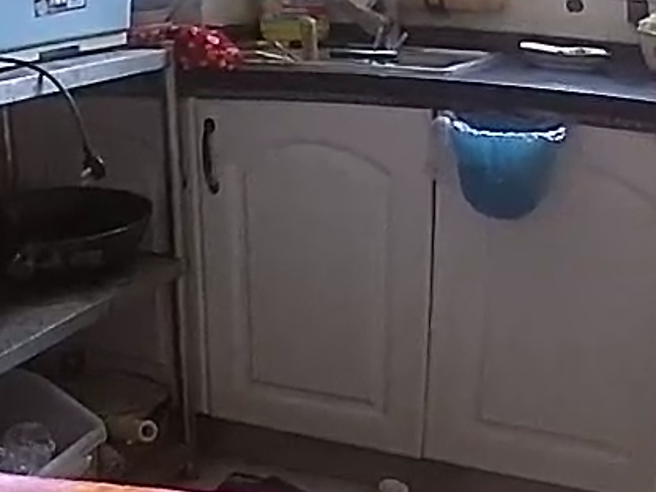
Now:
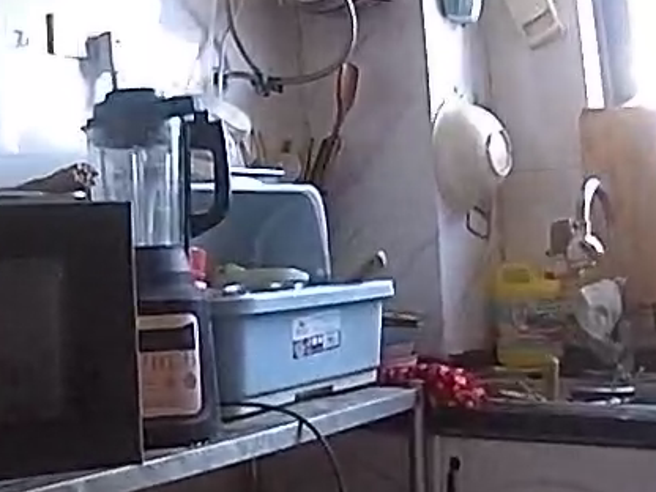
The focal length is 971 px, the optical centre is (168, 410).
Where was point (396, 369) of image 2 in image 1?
[147, 32]
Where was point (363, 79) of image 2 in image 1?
out of view
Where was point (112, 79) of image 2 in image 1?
out of view
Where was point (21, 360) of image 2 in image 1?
out of view
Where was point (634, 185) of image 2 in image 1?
out of view
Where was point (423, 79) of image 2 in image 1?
out of view
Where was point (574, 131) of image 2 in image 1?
out of view
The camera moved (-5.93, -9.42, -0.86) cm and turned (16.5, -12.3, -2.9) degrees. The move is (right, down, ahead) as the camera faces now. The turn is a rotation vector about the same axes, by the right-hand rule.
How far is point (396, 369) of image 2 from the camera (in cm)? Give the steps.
Match in image 1: (147, 32)
Lens distortion: too large to triangulate
Estimated depth ≈ 159.9 cm
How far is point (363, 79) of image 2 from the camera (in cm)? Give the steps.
Match in image 1: out of view, so can't triangulate
Estimated depth ≈ 183.9 cm
